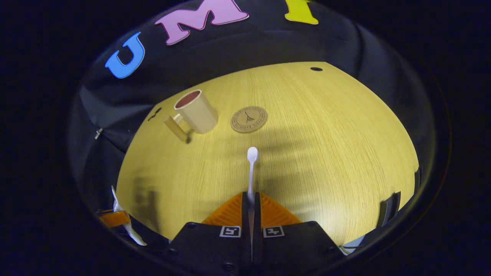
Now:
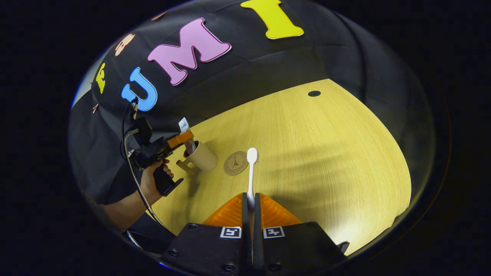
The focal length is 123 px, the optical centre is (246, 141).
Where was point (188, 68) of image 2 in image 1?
[193, 29]
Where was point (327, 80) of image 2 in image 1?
[325, 62]
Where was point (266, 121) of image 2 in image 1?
[274, 84]
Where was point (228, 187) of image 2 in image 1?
[248, 144]
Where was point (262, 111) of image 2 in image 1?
[265, 76]
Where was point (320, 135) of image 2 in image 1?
[335, 97]
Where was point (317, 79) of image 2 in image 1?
[316, 60]
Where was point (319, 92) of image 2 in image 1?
[320, 69]
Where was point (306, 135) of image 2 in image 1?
[323, 96]
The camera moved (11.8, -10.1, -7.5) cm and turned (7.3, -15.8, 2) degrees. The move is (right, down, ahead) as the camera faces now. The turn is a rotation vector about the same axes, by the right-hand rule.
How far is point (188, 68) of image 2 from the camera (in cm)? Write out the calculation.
In image 1: (193, 29)
Lens distortion: too large to triangulate
Depth by eye ≈ 44.3 cm
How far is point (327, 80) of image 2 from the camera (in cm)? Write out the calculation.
In image 1: (325, 62)
Lens distortion: too large to triangulate
Depth by eye ≈ 43.3 cm
